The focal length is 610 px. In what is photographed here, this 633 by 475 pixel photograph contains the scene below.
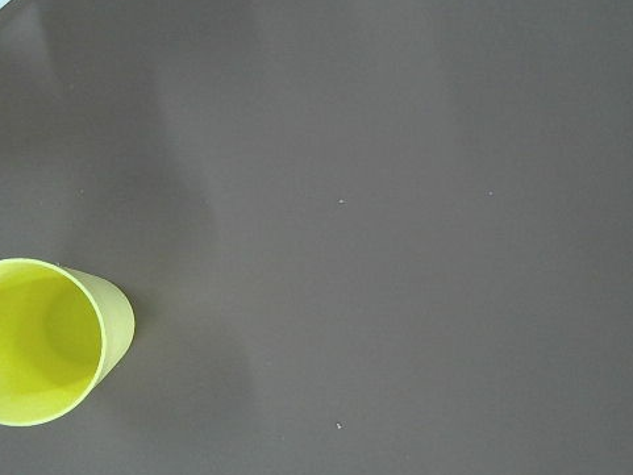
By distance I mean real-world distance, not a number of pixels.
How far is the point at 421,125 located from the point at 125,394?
0.23 metres

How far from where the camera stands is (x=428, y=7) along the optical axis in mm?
362

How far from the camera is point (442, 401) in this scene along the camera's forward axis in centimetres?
35.3

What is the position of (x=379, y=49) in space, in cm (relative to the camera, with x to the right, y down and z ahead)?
(3.7, -11.0, 36.1)

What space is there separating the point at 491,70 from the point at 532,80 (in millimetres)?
25

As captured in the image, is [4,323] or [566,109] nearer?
[4,323]

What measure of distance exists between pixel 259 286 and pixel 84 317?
3.90 inches

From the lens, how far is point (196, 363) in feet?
1.16

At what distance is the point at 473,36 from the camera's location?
0.36 m

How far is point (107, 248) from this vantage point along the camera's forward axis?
1.164 feet

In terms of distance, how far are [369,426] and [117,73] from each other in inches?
9.82

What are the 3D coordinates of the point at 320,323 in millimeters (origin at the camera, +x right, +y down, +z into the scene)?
(2, 50, 354)

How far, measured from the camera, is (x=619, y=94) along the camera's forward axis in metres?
0.36

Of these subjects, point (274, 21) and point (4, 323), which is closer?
point (4, 323)

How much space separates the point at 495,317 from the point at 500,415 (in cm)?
5.8

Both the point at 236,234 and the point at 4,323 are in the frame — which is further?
the point at 236,234

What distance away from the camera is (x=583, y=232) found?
35.8 cm

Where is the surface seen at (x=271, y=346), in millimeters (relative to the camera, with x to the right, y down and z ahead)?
(-26, 63, 354)

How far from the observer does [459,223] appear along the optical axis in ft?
1.17

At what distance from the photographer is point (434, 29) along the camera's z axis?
36.2 centimetres

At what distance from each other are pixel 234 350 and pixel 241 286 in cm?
3.7
